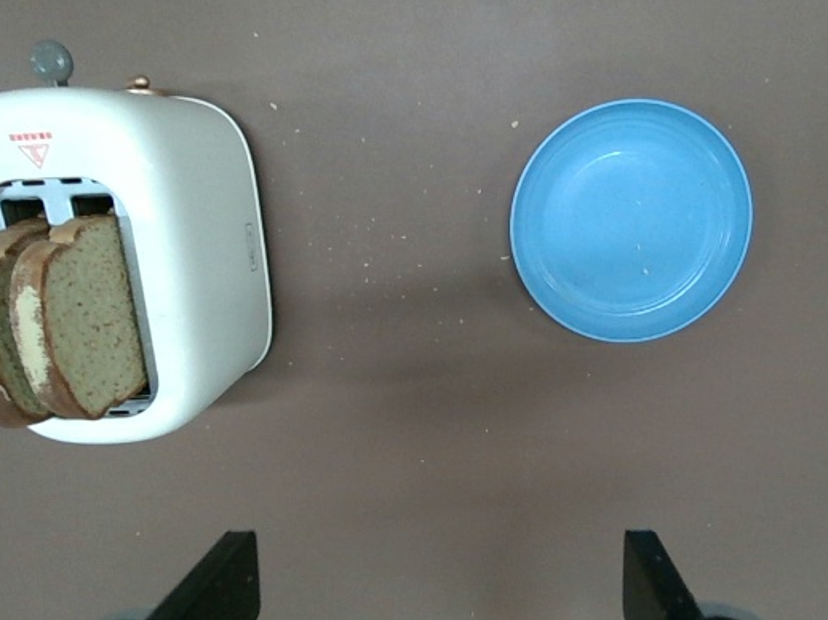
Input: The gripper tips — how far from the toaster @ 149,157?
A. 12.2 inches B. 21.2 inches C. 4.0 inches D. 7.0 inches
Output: A.
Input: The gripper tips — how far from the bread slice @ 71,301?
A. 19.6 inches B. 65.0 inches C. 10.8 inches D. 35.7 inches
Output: C.
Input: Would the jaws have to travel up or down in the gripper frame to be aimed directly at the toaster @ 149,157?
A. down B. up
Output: B.
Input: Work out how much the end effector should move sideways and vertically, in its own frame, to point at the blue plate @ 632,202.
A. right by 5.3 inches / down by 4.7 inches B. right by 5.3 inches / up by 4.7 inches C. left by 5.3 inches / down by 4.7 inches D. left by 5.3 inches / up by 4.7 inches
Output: B.
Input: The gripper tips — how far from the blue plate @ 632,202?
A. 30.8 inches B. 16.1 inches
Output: B.
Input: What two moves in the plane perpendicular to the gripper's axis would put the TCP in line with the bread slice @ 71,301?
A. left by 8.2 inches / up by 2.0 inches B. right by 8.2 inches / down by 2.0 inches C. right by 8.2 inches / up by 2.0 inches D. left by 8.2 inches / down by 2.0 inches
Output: A.
